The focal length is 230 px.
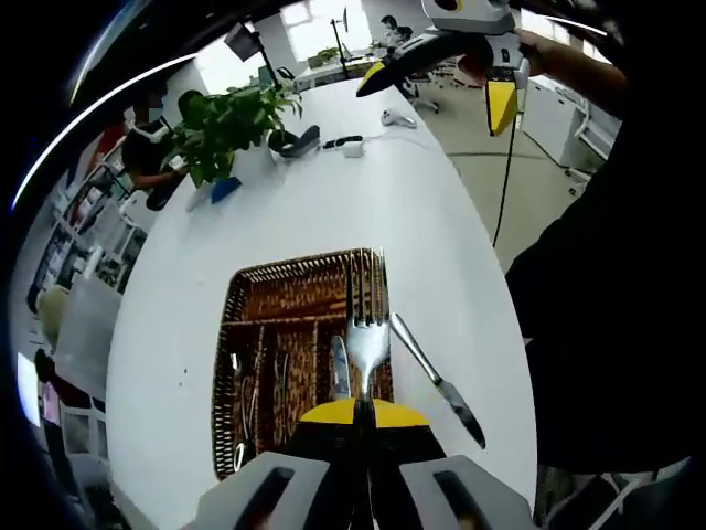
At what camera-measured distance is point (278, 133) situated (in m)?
0.560

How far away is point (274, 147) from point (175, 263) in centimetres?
45.1

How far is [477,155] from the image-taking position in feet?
5.219

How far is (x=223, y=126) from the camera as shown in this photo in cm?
37.1

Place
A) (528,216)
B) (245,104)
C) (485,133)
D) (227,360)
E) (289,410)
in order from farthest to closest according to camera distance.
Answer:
(485,133) > (528,216) > (245,104) > (227,360) > (289,410)

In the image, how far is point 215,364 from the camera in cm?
28.1

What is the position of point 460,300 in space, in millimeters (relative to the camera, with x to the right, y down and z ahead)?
(135, 20, 319)

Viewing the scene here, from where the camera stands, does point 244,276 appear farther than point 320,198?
No

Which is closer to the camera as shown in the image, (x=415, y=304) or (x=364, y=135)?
(x=415, y=304)

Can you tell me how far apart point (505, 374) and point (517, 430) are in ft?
0.271

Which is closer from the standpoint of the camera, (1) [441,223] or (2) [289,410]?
(2) [289,410]

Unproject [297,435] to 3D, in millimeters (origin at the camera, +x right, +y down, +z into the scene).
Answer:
(-25, 53, 68)

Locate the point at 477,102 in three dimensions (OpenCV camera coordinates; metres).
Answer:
(1.543, -2.595, 2.234)

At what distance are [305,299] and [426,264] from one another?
19.8 cm

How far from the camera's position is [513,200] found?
1.317 meters

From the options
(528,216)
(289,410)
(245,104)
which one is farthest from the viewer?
(528,216)

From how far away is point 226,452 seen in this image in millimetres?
240

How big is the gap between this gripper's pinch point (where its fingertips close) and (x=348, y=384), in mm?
176

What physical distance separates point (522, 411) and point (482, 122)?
2841 millimetres

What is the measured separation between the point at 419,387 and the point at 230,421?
29.4 cm

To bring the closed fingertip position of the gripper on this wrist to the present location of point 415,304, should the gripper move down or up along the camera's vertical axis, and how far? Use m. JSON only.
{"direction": "up", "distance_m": 0.026}

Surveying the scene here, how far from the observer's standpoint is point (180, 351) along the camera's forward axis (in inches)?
14.31

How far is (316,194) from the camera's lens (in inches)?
19.28

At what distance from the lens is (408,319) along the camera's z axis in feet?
1.051

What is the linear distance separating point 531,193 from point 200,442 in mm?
2095

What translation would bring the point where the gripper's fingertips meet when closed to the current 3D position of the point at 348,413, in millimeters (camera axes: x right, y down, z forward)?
(-5, 2, -37)

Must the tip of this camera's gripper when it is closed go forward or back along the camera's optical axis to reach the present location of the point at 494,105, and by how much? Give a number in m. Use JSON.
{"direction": "back", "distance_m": 0.022}
